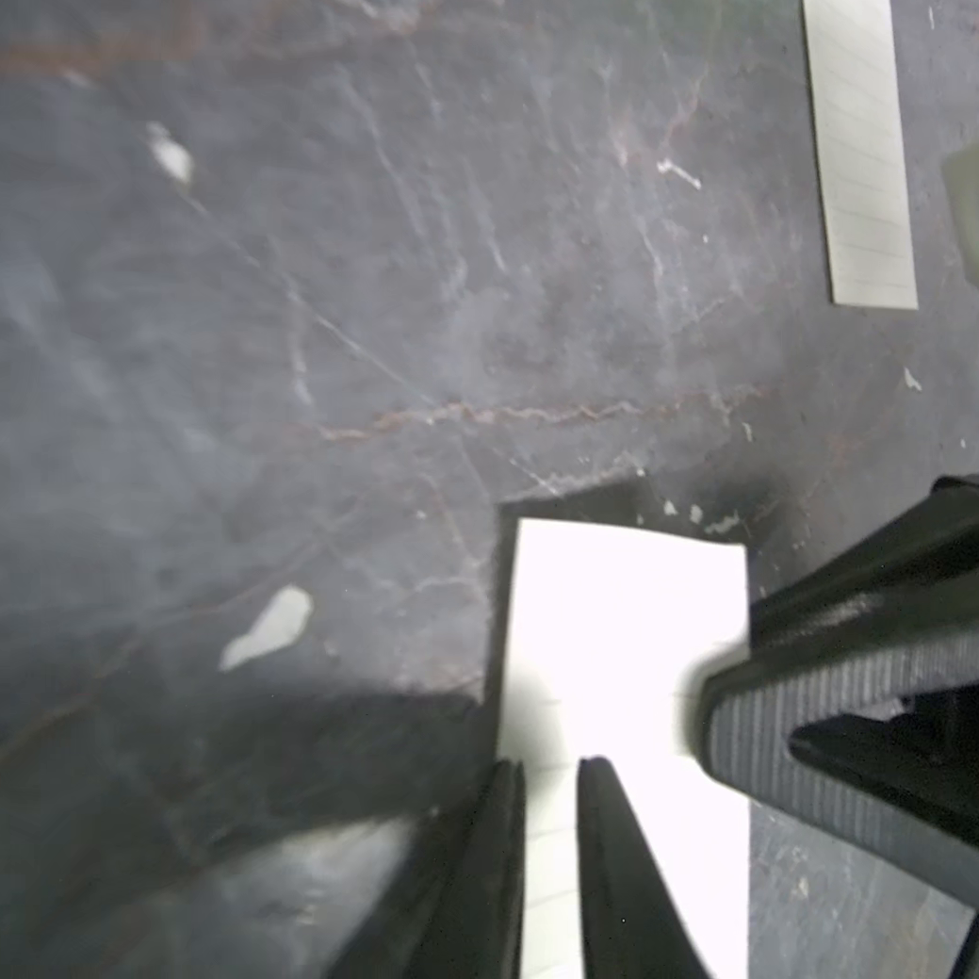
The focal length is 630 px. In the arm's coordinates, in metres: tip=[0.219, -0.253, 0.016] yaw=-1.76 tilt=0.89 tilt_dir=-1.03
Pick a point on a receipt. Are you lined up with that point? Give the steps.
Receipt: at (618, 633)
Spot straight below the gripper: (511, 759)
Gap right in the picture ≈ 0.018 m
Gap up in the picture ≈ 0.017 m
Picture right, in the arm's axes = (cos(yaw), sin(yaw)) = (cos(-1.76), sin(-1.76)) = (-0.188, -0.982)
Picture up, in the arm's axes = (-sin(yaw), cos(yaw)) = (0.982, -0.188)
Move = gap right × picture right + gap up × picture up = 0.018 × (-0.188, -0.982) + 0.017 × (0.982, -0.188) = (0.013, -0.021) m
Target = tip + move = (0.219, -0.253) + (0.013, -0.021) = (0.232, -0.274) m
Length of the move = √(0.013² + (-0.021)²) = 0.025 m
Lined up (within 0.02 m)? 0.025 ≥ 0.02, so no
